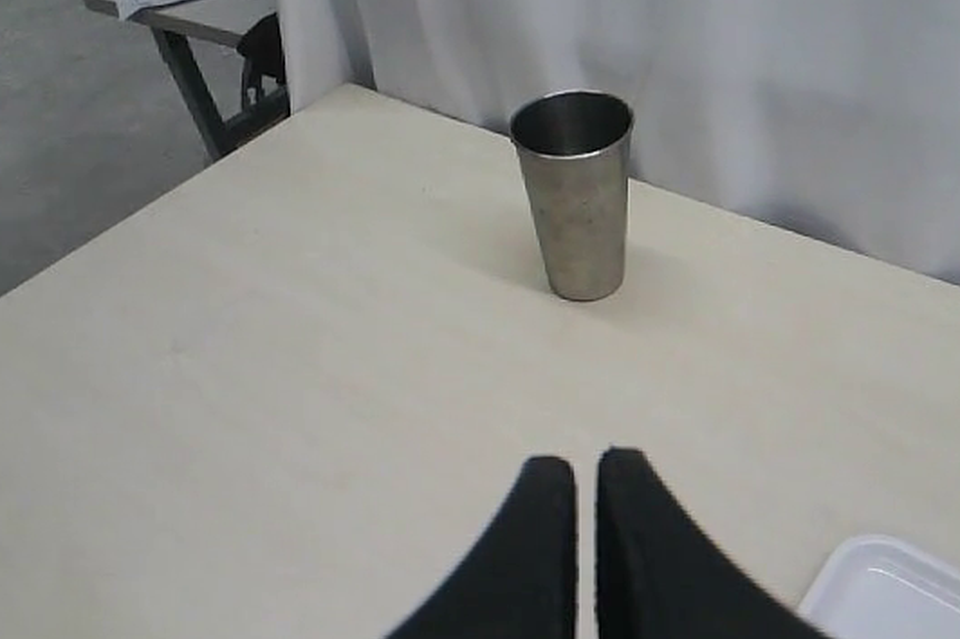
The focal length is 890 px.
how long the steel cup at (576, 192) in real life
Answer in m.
around 0.162 m
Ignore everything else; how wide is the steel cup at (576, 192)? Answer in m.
around 0.074 m
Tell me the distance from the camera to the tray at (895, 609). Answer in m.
around 0.502 m
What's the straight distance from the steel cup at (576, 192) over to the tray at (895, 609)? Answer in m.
around 0.334 m
